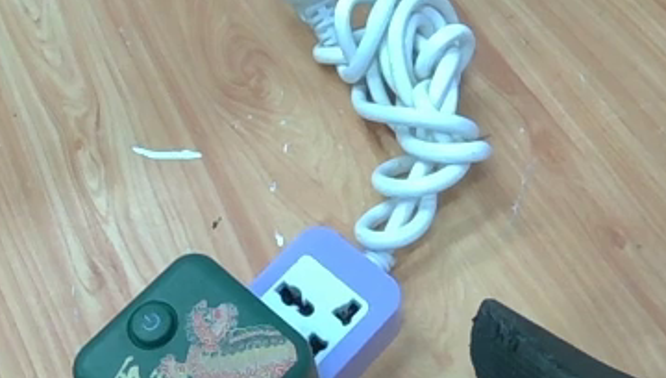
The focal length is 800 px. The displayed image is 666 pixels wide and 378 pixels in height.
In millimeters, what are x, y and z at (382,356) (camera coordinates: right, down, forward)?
(19, 67, 320)

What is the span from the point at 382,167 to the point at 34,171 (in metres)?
0.165

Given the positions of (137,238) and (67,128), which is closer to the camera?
(137,238)

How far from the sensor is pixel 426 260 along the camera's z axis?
0.339 metres

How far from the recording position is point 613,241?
0.339 m

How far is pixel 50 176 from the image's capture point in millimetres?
369

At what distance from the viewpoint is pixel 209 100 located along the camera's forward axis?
15.15 inches

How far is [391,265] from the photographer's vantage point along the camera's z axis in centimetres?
32.7

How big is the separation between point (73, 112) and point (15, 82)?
0.040m

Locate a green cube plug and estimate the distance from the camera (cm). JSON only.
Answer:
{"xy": [197, 377], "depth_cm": 22.5}

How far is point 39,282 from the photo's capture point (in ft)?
1.124

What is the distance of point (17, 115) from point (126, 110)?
0.057 m

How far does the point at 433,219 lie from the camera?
1.142 ft

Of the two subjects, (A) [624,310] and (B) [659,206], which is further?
(B) [659,206]

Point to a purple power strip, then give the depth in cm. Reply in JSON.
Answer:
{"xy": [345, 302], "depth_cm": 29.9}

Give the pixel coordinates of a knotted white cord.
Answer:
(400, 71)

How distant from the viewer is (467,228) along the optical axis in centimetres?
34.5

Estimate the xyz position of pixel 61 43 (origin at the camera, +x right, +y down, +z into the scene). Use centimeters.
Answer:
(-14.2, -7.6, 40.8)

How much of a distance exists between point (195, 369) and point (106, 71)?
0.218 meters

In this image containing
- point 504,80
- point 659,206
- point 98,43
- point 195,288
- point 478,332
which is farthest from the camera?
point 98,43
